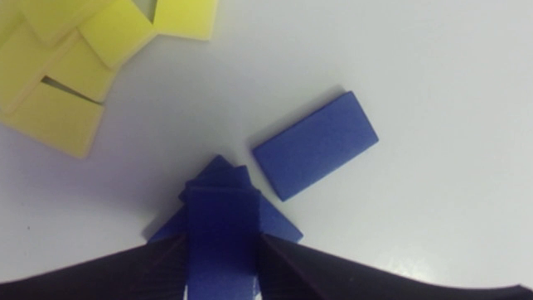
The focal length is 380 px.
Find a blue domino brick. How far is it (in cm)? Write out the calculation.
Position in the image: (302, 155)
Edge pixels: (301, 120), (332, 171)
Size in pixels = √((332 − 301)² + (171 − 120)²) = 60 px
Actual size ≈ 2.1 cm
Distance = focal length × actual size / size in pixels = 380 × 2.1 / 60 = 13.3 cm
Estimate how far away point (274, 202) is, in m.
0.14
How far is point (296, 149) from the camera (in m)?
0.13
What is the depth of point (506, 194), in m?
0.14
